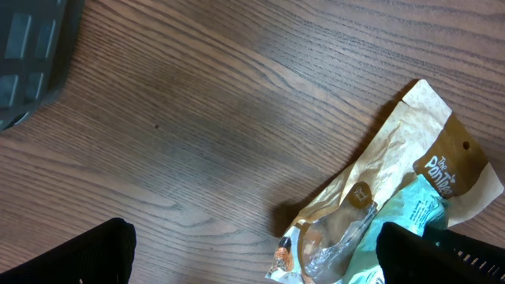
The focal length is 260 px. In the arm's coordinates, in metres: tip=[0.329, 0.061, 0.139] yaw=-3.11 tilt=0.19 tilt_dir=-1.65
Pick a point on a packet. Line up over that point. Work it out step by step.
Packet: at (423, 144)
Spot straight below the gripper: (248, 137)
Gap right in the image ≈ 0.150 m
Gap up in the image ≈ -0.001 m
Image right, in the arm's axes = (cos(yaw), sin(yaw)) = (cos(-3.11), sin(-3.11)) = (-1.000, -0.032)
Image up, in the arm's axes = (-sin(yaw), cos(yaw)) = (0.032, -1.000)
Move = gap right · image right + gap up · image up = 0.150 · (-1.000, -0.032) + (-0.001) · (0.032, -1.000) = (-0.150, -0.004) m
New position = tip + move = (0.329, 0.061) + (-0.150, -0.004) = (0.179, 0.057) m
Distance to move = √((-0.150)² + (-0.004)²) = 0.150 m
Lined up already (within 0.02 m)? 0.150 ≥ 0.02, so no
